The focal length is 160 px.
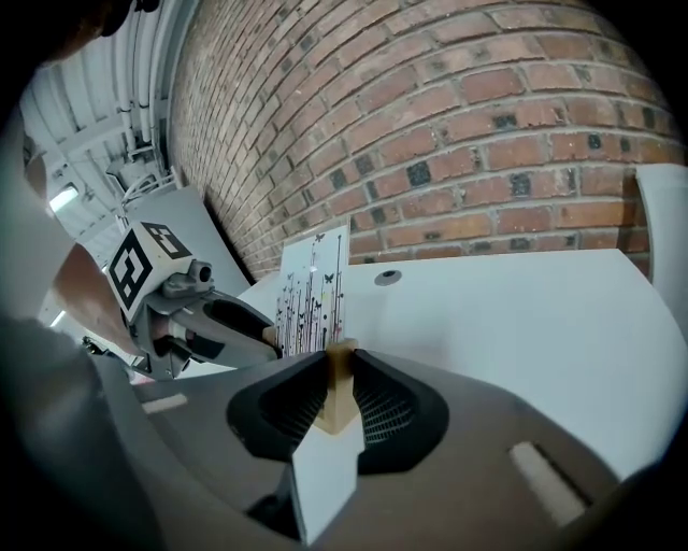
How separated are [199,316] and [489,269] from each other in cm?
39.5

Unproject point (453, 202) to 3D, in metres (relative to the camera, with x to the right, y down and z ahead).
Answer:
(0.212, -0.134, 0.257)

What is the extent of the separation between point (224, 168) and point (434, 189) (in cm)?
90.5

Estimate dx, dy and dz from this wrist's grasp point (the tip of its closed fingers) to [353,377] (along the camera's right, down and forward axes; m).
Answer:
(0.016, 0.023, 0.001)

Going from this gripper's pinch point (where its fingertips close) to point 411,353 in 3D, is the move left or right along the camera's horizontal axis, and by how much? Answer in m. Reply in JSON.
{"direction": "right", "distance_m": 0.090}

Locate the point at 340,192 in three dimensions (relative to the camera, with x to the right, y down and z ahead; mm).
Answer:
(-2, -206, 382)

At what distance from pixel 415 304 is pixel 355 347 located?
0.540ft

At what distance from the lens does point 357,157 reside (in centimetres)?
30.8

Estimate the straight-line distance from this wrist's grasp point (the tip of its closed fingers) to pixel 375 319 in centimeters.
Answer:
15.7

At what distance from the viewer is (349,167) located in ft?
1.085

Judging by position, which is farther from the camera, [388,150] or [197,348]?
[388,150]

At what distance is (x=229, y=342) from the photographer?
0.114 metres

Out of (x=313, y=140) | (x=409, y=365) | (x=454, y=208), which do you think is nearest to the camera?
(x=409, y=365)

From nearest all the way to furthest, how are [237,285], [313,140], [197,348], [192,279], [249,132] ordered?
[197,348] → [192,279] → [313,140] → [249,132] → [237,285]

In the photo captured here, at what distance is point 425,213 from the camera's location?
30.0 centimetres

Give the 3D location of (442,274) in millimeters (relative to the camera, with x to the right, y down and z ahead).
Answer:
(184, 2, 266)

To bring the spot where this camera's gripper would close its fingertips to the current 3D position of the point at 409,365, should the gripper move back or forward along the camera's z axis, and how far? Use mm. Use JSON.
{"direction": "back", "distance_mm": 26}

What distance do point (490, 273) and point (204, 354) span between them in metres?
0.382

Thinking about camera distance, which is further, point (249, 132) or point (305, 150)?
point (249, 132)

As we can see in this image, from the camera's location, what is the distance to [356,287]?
14.07 inches

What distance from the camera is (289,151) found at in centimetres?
38.5

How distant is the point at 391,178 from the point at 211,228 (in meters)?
1.155

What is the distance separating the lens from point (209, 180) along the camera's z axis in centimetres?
77.6

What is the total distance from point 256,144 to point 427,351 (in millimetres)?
710

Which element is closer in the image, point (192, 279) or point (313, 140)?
point (192, 279)

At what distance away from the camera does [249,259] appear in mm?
1022

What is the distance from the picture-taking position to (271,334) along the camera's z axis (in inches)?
6.00
